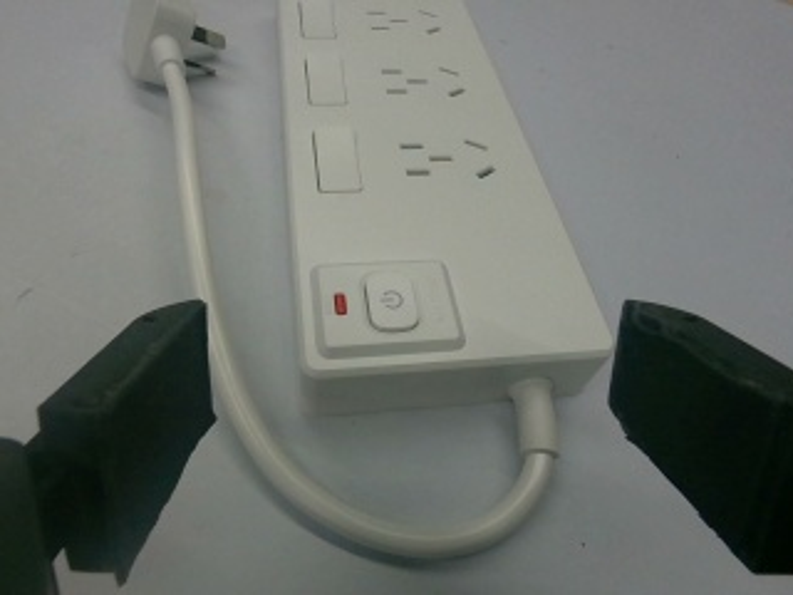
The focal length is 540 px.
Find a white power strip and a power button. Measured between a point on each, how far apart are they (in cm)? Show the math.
White power strip: at (447, 311), depth ≈ 14.5 cm
Power button: at (390, 286), depth ≈ 14.7 cm
Difference in the image plane ≈ 1.7 cm
Depth difference = 14.7 − 14.5 = 0.2 cm
Total distance = √(difference in the image plane² + depth difference²) = √(1.7² + 0.2²) = 1.7 cm
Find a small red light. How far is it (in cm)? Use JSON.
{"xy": [338, 296], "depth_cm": 14.5}
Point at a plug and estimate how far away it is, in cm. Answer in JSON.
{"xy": [177, 28], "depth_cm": 21.0}
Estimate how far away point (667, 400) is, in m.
0.083
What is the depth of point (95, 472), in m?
0.065
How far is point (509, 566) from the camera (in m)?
0.134
